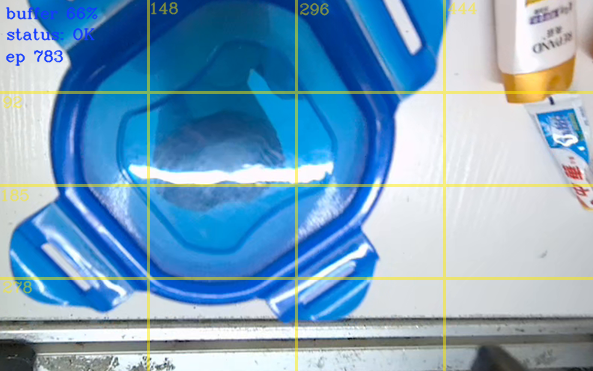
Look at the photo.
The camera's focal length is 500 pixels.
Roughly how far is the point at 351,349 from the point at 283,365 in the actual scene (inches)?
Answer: about 1.9 inches
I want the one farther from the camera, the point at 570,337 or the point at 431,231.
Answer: the point at 570,337
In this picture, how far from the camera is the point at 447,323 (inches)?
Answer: about 15.2 inches
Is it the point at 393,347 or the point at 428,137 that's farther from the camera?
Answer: the point at 393,347
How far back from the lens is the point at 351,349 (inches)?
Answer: about 14.8 inches
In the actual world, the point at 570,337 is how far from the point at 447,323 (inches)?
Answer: about 3.9 inches
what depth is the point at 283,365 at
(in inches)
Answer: about 14.5 inches
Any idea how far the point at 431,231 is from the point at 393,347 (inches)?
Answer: about 3.4 inches
